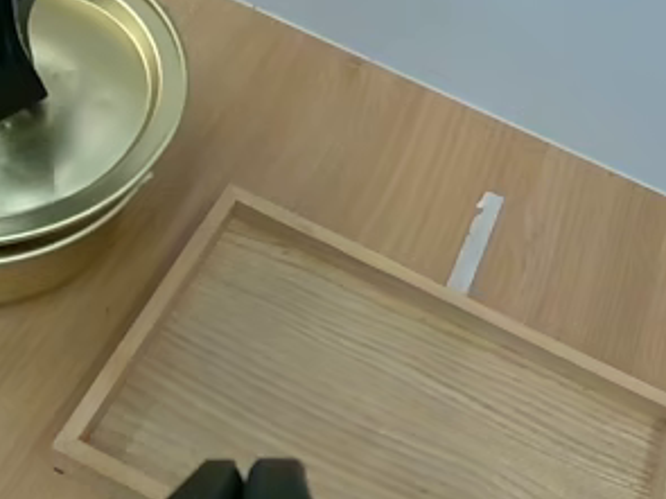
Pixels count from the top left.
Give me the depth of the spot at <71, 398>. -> 15.6 in.
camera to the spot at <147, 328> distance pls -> 15.6 in.
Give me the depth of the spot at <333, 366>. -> 16.5 in.
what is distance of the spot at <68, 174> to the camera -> 14.8 in.
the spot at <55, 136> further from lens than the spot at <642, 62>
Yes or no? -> No.
